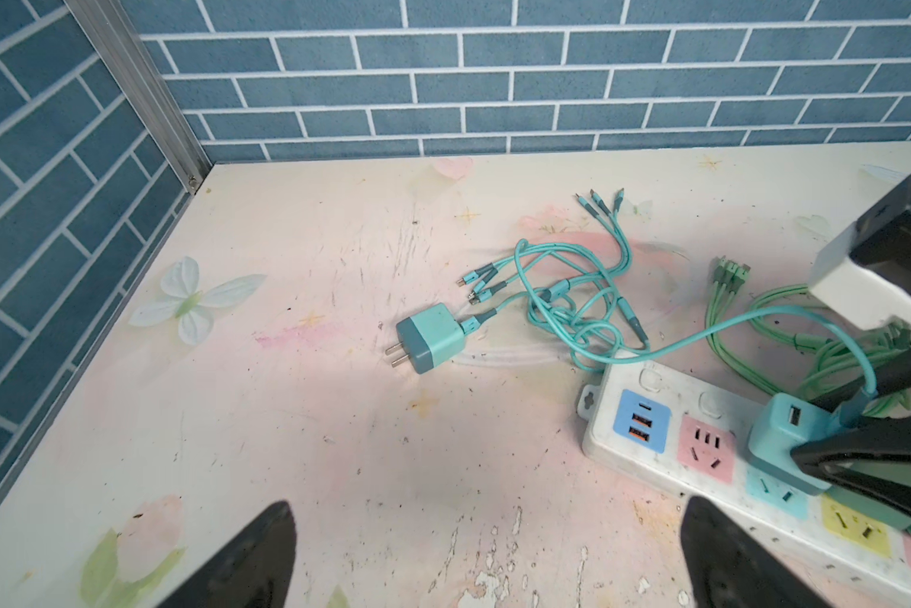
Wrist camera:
Input: Pushing the power strip at (668, 426) from its left side in the image, would it travel toward the middle or the edge of the photo?
Output: The edge
Input: Does the power strip at (668, 426) fall inside the left half of the frame?
Output: No
